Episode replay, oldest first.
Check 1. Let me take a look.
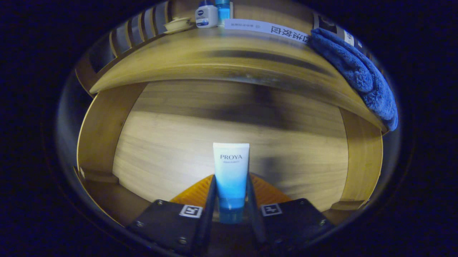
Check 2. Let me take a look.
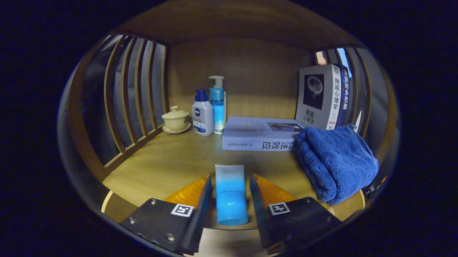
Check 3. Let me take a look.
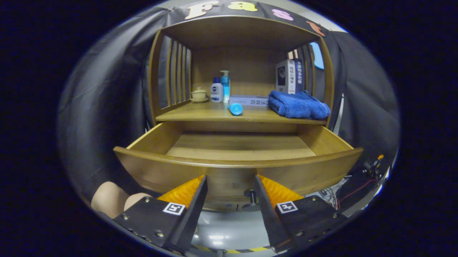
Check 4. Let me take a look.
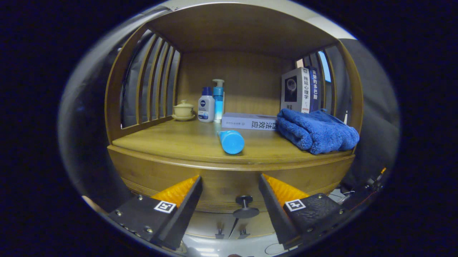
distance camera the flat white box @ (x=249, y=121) approx. 320 millimetres
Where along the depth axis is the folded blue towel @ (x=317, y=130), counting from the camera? approx. 156 millimetres
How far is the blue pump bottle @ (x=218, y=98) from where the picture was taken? approx. 388 millimetres
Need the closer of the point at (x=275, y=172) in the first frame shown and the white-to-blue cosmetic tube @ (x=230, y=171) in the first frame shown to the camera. the white-to-blue cosmetic tube @ (x=230, y=171) in the first frame shown
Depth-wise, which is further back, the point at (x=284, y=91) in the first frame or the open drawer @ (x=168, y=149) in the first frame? the point at (x=284, y=91) in the first frame
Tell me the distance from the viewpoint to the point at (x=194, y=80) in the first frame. approx. 229 millimetres
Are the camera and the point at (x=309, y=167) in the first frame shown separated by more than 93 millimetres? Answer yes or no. yes
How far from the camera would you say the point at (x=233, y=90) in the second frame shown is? approx. 345 millimetres
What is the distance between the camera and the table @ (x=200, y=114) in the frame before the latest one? approx. 314 millimetres
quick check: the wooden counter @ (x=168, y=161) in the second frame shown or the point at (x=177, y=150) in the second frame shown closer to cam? the wooden counter @ (x=168, y=161) in the second frame shown
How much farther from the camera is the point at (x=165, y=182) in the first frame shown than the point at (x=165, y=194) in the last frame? 71 millimetres
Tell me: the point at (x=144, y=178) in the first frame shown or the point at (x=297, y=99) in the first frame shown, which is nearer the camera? the point at (x=144, y=178) in the first frame shown
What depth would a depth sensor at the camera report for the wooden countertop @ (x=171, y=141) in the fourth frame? approx. 197 millimetres
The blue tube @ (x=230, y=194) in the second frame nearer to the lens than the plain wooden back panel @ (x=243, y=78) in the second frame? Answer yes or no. yes
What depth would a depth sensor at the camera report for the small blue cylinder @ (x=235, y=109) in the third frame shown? approx. 288 millimetres
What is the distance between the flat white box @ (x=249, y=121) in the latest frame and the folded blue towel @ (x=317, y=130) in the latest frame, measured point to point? approx. 190 millimetres
